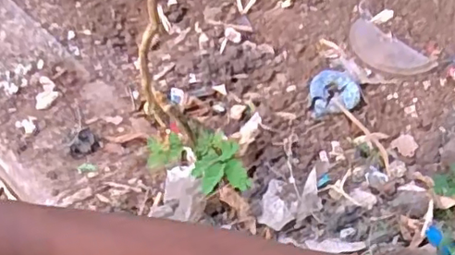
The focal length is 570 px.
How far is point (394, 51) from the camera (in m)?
0.705
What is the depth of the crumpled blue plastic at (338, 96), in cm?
65.8
